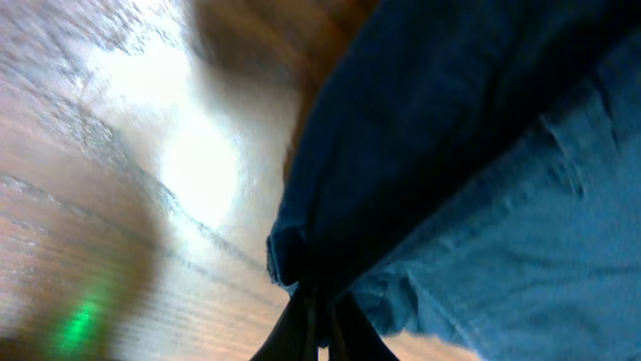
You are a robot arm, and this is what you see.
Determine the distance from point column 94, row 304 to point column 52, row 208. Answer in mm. ~51 mm
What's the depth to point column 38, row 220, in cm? ~10.0 cm
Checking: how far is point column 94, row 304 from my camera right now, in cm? ~12.7 cm
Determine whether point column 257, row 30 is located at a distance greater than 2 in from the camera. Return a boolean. True
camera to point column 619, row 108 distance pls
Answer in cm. ~9.8 cm
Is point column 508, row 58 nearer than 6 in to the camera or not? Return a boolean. True
